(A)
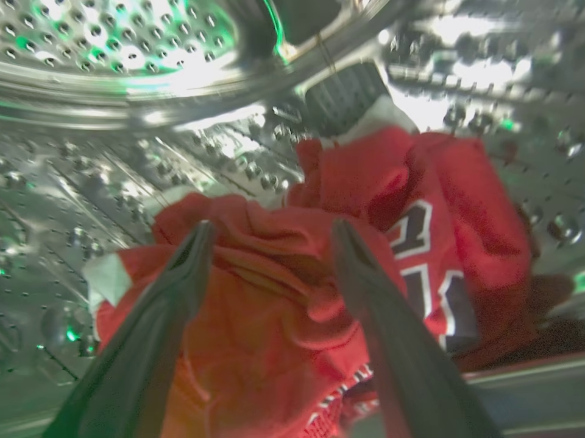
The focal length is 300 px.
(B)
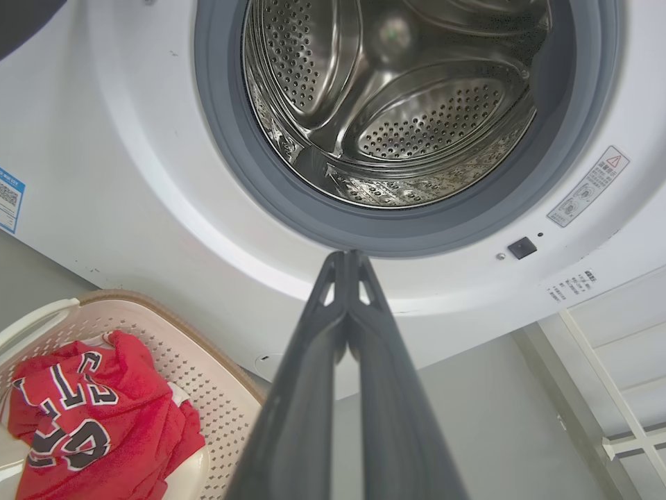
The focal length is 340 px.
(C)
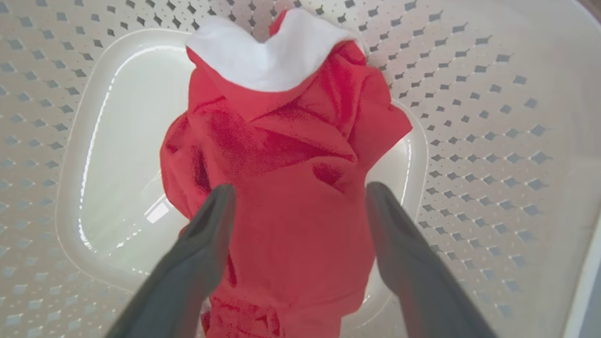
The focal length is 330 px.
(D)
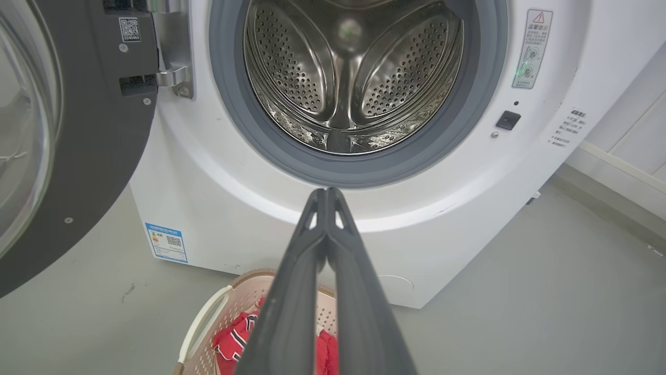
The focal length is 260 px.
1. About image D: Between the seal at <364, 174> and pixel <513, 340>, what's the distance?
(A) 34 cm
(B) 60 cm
B
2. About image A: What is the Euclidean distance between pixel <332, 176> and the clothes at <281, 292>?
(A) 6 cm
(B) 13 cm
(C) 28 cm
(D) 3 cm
A
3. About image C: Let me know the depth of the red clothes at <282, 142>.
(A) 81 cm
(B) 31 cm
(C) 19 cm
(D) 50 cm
C
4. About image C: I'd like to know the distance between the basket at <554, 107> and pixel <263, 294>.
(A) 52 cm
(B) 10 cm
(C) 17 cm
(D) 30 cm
C
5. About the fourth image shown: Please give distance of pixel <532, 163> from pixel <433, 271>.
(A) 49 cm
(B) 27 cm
B
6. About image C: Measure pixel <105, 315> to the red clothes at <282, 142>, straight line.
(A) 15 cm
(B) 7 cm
A
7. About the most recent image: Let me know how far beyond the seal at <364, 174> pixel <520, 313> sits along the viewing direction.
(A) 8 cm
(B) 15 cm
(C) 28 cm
C
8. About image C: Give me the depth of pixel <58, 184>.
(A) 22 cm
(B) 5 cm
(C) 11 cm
A
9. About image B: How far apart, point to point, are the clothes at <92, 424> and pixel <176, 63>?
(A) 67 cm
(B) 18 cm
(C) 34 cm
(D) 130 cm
C
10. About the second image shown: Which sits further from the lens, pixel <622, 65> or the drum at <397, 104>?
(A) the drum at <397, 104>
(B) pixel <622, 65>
A
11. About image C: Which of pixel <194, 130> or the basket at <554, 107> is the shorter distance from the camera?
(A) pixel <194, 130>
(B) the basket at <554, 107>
B
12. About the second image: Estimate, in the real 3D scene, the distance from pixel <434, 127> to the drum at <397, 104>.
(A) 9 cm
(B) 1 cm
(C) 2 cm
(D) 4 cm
A
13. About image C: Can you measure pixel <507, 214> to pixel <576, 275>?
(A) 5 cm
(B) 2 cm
A
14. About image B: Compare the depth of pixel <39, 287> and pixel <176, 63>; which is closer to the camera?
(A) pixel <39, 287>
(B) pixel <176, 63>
B
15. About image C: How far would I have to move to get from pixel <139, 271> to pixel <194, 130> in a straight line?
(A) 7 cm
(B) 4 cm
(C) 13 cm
C
